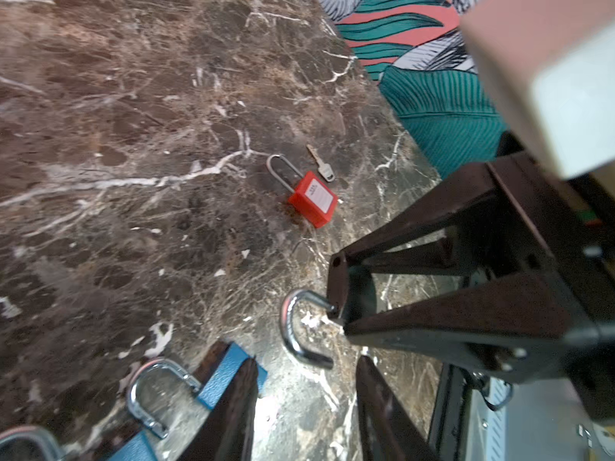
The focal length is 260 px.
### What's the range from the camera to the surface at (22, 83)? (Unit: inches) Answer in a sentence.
The image puts the surface at (22, 83) at a depth of 6.7 inches.

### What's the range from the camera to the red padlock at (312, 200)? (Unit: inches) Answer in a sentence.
The image puts the red padlock at (312, 200) at a depth of 10.5 inches.

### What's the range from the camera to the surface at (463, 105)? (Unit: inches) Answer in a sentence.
The image puts the surface at (463, 105) at a depth of 21.2 inches.

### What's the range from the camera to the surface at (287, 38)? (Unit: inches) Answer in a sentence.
The image puts the surface at (287, 38) at a depth of 15.4 inches.

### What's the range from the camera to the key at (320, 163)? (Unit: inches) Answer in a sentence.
The image puts the key at (320, 163) at a depth of 12.9 inches.

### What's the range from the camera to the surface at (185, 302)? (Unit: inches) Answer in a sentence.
The image puts the surface at (185, 302) at a depth of 7.2 inches.

